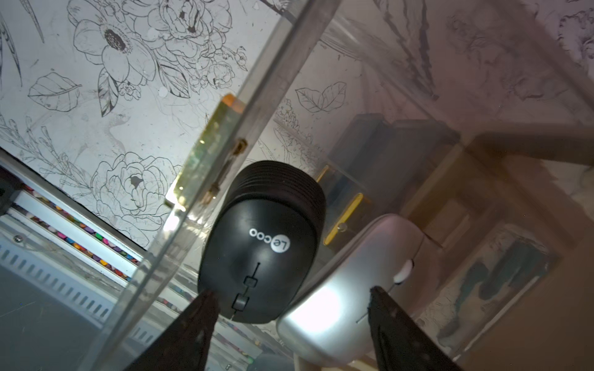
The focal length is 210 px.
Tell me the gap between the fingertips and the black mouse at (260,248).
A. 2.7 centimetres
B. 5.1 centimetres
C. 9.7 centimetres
A
